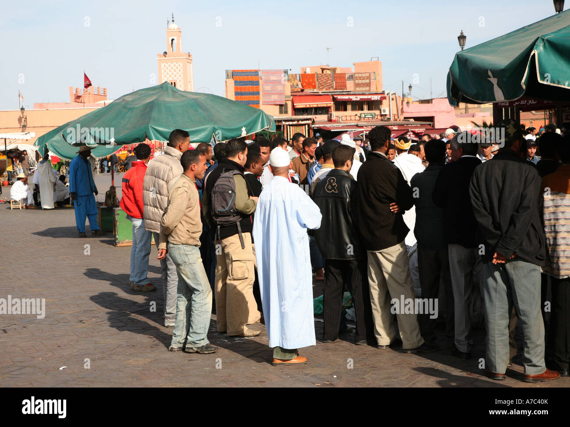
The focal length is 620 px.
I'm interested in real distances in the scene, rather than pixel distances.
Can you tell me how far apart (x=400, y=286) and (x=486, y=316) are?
1019 mm

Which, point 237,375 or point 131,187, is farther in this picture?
point 131,187

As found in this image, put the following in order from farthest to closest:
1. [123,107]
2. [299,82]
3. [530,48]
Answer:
1. [299,82]
2. [123,107]
3. [530,48]

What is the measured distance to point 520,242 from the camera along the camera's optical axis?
4.64 meters

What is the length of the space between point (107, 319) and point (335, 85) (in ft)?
184

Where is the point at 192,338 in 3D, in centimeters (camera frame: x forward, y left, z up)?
(586, 88, -119)

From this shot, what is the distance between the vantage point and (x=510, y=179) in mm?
4688

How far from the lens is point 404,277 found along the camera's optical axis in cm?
582

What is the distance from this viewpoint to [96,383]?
5012 mm

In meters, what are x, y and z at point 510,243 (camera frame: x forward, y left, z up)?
(4.63, -1.69, -0.23)

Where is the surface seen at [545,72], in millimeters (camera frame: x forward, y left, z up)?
(4164, -1753, 952)

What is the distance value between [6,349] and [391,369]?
376cm

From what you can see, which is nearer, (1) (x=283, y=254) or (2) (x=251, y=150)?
(1) (x=283, y=254)

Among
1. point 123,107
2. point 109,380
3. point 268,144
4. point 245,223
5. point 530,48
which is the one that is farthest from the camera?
point 123,107

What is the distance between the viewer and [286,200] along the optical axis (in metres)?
5.41

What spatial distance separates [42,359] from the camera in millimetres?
5734

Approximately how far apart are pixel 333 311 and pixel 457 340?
1262mm

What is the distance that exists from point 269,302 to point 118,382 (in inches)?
56.7

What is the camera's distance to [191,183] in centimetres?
602

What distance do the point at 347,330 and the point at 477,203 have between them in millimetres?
2347

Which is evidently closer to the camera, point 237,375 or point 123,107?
point 237,375

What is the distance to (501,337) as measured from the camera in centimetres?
489

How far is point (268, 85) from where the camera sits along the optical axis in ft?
190
